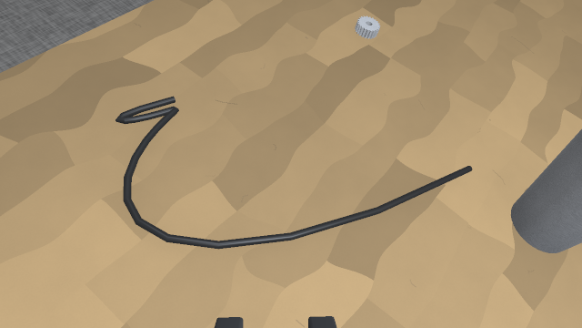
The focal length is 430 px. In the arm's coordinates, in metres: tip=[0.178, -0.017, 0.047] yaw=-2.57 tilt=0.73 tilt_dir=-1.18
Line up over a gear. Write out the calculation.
Gear: pixel (367, 27)
Where the gripper would land if lowered vertically: below the picture
Offset right in the picture ≈ 0.101 m
Offset up in the picture ≈ 0.301 m
Picture right, in the arm's axes = (cos(yaw), sin(yaw)) = (cos(-2.57), sin(-2.57)) = (-0.841, -0.541)
Picture up, in the arm's axes = (-sin(yaw), cos(yaw)) = (0.541, -0.841)
Move = offset right × picture right + offset up × picture up = 0.101 × (-0.841, -0.541) + 0.301 × (0.541, -0.841) = (0.078, -0.308) m
New position = tip + move = (0.178, -0.017) + (0.078, -0.308) = (0.256, -0.325) m
Distance to move = √(0.078² + (-0.308)²) = 0.318 m
Lined up before moving (within 0.02 m)? 0.318 ≥ 0.02, so no
